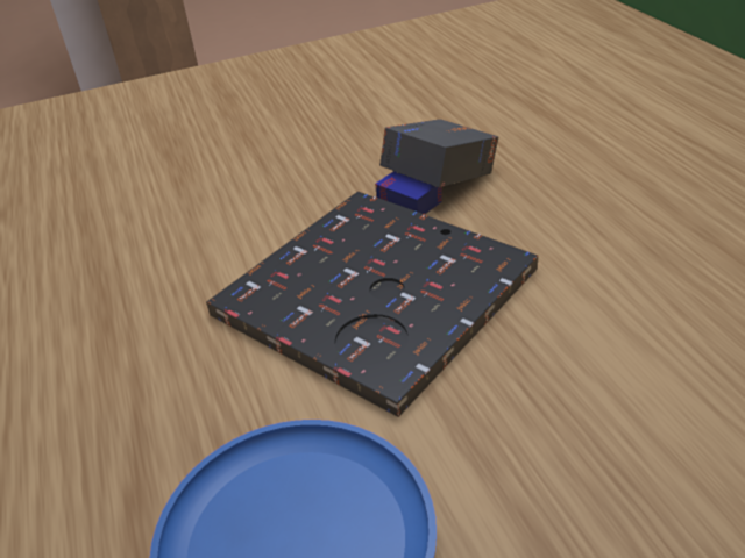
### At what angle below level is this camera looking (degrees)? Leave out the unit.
38

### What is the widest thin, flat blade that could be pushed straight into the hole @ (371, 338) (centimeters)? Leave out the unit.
5.2

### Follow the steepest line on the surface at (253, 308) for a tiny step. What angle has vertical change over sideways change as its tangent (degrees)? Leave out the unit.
0

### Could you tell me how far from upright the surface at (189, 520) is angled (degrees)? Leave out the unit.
70

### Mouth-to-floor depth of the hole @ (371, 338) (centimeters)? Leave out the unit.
0.4

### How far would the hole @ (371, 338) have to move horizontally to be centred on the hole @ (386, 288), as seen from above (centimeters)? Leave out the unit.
5.6

